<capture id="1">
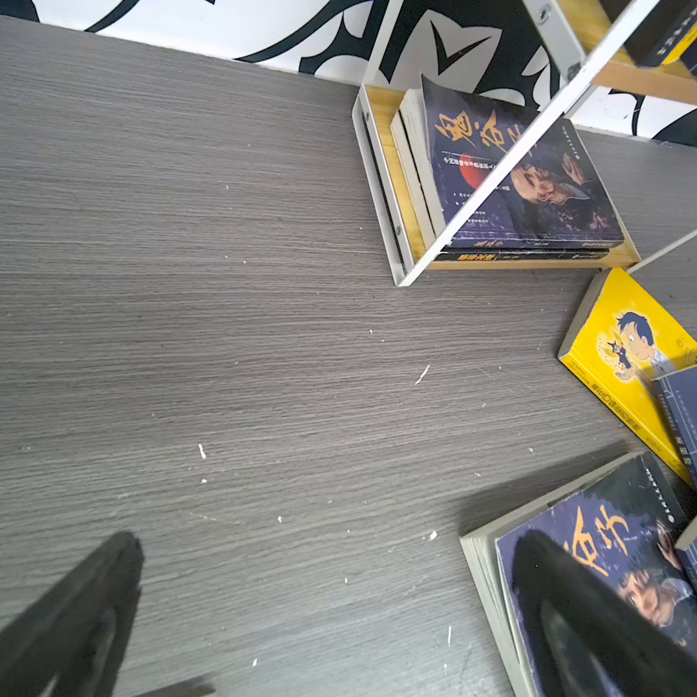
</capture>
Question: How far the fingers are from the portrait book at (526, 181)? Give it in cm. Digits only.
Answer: 38.5

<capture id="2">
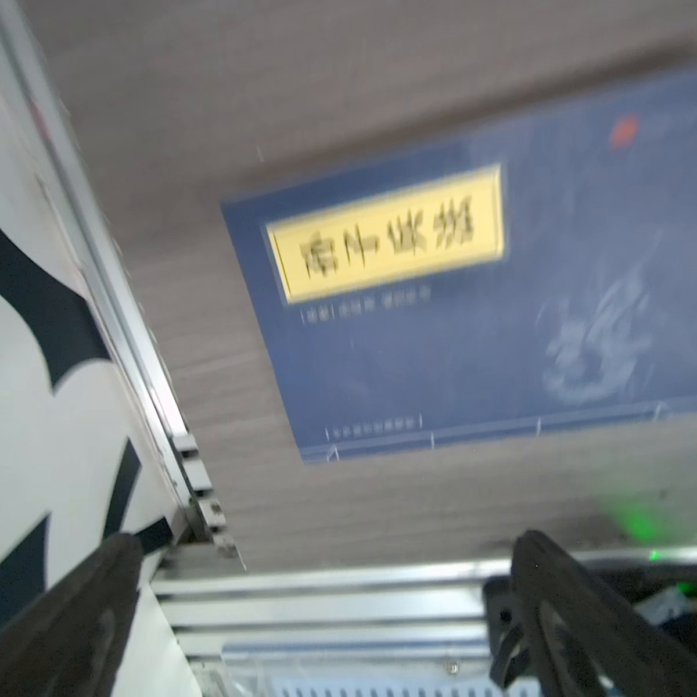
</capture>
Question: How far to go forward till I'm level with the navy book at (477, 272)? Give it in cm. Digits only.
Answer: 9.0

